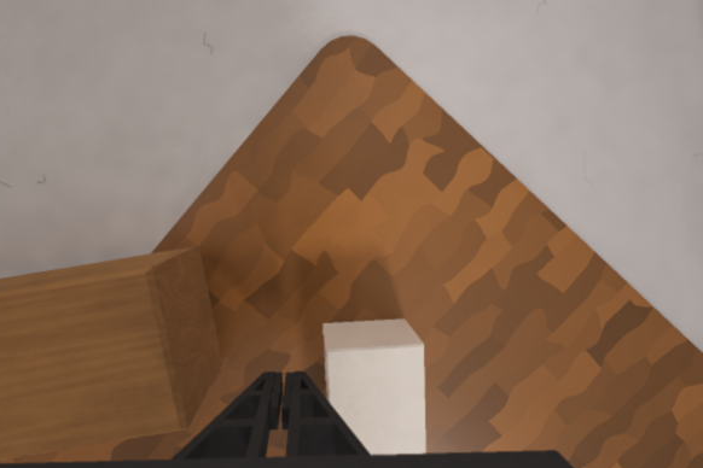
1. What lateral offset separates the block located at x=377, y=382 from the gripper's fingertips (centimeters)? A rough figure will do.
right: 3 cm
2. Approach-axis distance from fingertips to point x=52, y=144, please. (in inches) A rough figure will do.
roughly 1 in
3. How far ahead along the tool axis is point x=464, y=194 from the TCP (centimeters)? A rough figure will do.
roughly 2 cm
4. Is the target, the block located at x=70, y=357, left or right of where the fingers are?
left
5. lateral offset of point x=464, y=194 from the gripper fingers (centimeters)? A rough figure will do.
right: 7 cm
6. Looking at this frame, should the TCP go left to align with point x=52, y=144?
yes
